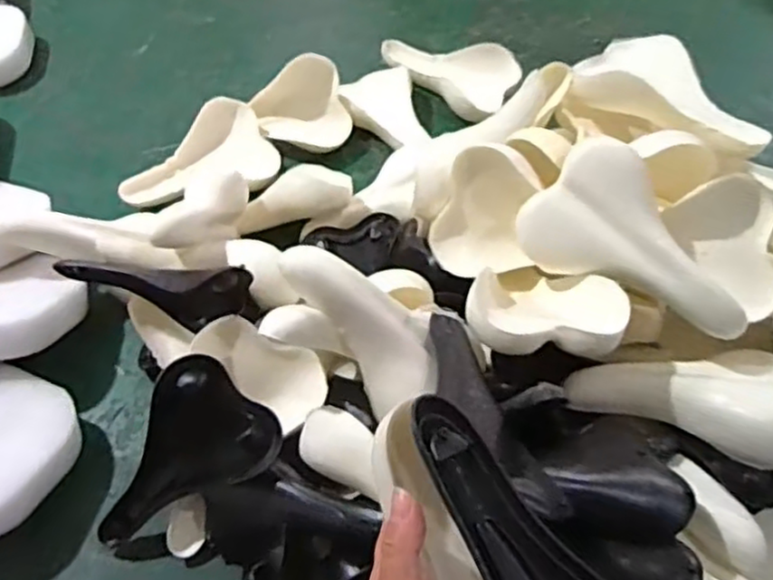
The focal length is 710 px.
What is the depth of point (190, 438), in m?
0.76
